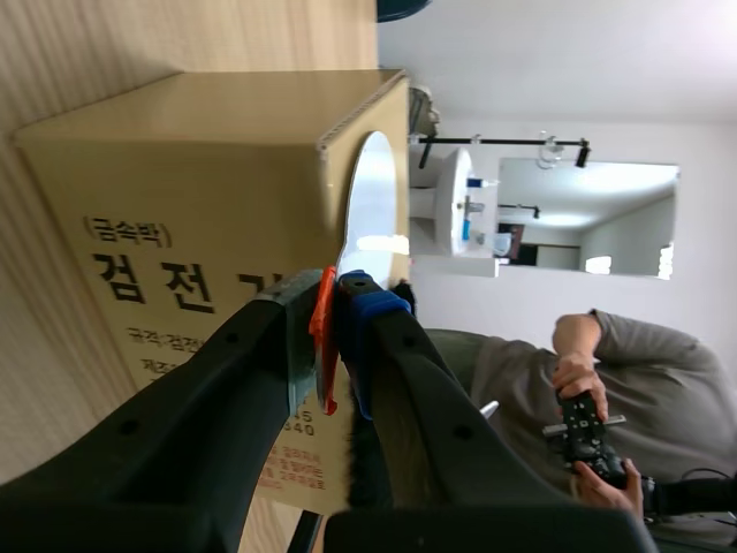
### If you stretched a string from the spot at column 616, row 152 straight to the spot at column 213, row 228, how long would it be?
Looks like 2.54m.

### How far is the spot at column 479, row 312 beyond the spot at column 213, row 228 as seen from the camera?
By about 2.31m.

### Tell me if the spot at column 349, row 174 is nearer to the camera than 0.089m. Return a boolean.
False

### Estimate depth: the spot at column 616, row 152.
2.25m, roughly.

